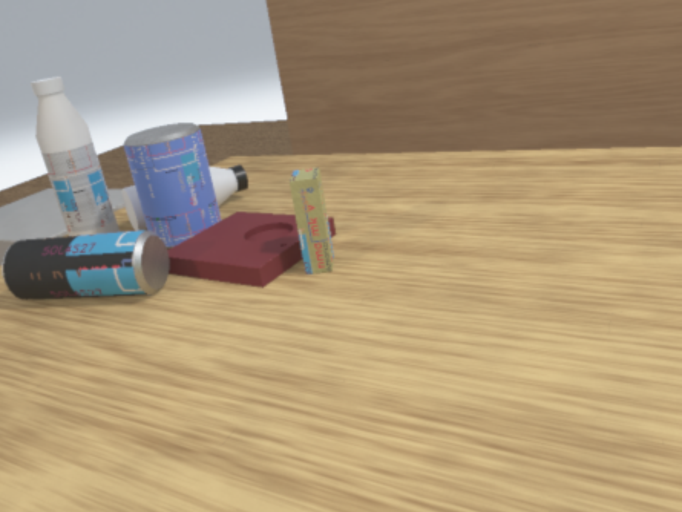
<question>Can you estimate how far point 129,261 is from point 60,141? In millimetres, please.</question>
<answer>217 mm.</answer>
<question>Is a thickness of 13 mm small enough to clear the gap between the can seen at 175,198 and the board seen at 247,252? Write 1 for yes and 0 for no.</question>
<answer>0</answer>
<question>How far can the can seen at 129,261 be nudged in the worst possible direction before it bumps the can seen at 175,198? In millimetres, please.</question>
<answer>62 mm.</answer>
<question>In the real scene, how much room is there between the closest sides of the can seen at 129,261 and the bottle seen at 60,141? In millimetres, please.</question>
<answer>100 mm.</answer>
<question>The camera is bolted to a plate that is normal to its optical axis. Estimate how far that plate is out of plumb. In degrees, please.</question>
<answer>22 deg.</answer>
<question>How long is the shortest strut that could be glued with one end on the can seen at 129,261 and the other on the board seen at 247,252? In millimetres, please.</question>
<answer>5 mm.</answer>
